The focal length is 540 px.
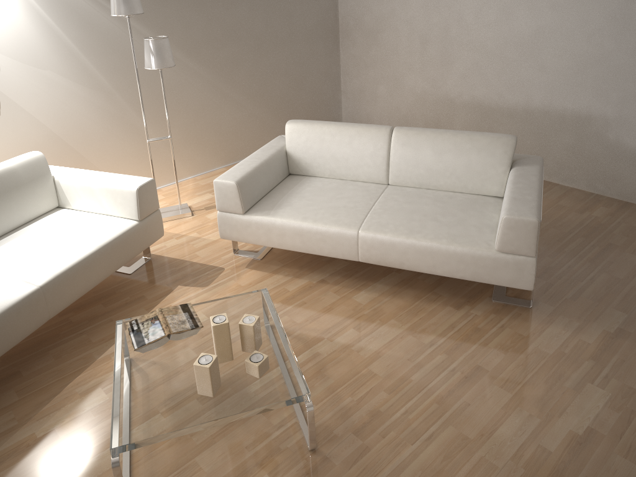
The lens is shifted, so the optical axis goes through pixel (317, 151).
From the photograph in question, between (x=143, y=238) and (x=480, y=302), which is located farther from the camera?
(x=143, y=238)

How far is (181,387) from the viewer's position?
6.73 feet

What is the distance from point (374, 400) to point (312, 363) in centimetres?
35

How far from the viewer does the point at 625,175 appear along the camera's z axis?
387cm

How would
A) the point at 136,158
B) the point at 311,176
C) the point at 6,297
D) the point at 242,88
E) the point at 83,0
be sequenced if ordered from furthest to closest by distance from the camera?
the point at 242,88 > the point at 136,158 > the point at 83,0 > the point at 311,176 > the point at 6,297

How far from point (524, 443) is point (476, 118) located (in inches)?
119

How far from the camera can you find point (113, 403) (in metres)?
1.99

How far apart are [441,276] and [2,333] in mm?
2210

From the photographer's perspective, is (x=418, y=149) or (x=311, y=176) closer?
(x=418, y=149)

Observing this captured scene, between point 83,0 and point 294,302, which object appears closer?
point 294,302

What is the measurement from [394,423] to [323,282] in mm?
1055

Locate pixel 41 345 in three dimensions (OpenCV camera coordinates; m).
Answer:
(-1.38, 0.97, 2.71)

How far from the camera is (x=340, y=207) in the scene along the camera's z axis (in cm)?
312

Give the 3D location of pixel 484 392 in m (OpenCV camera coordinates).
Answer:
(0.70, 1.01, 2.28)

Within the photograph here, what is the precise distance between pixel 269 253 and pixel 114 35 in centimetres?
201

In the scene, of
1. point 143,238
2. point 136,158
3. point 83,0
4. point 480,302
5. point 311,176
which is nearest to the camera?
point 480,302

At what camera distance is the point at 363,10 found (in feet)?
17.3

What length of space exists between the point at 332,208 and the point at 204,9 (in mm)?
2270

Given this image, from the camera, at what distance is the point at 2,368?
257 cm

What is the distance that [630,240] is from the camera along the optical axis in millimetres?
3403

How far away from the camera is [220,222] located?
3227mm

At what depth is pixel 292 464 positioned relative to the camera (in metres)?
2.00

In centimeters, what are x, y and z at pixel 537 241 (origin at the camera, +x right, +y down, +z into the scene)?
(102, 42, 254)
